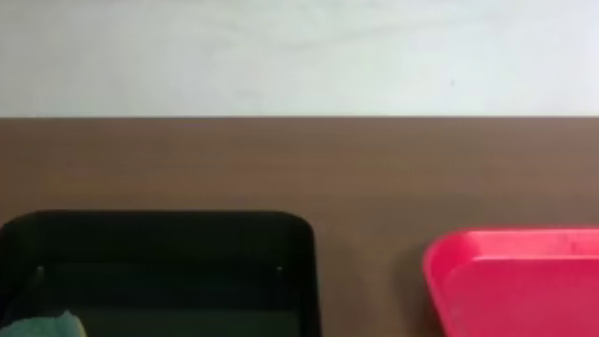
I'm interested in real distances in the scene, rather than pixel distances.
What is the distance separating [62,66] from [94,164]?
12.7cm

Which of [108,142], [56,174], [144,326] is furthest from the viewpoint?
[108,142]

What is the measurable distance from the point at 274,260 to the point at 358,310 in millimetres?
59

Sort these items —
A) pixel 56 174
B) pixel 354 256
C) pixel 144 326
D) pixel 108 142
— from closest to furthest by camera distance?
1. pixel 144 326
2. pixel 354 256
3. pixel 56 174
4. pixel 108 142

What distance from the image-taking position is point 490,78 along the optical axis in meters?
0.617

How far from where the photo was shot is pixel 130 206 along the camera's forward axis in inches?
18.64

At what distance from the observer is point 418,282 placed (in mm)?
401

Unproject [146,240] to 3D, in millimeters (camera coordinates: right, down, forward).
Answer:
(-95, 44, 393)

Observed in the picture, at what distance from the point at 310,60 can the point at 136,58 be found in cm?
16.1

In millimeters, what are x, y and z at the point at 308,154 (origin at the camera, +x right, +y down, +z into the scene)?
(6, -11, 553)

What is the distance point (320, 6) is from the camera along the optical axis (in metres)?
0.582

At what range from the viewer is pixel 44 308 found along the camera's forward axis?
1.187ft

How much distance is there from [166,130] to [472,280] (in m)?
0.317

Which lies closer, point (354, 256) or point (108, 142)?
point (354, 256)

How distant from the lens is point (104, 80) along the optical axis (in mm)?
609

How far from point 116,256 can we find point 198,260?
5.2 cm

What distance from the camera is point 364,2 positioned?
582 millimetres

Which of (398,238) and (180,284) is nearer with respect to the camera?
(180,284)

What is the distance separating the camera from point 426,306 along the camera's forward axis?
15.03 inches

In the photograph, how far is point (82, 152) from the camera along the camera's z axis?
0.552 m

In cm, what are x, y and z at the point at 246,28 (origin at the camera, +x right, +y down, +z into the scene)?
(-4.9, -12.5, 58.9)

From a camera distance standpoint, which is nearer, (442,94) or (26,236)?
(26,236)

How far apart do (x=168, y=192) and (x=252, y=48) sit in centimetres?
17.5
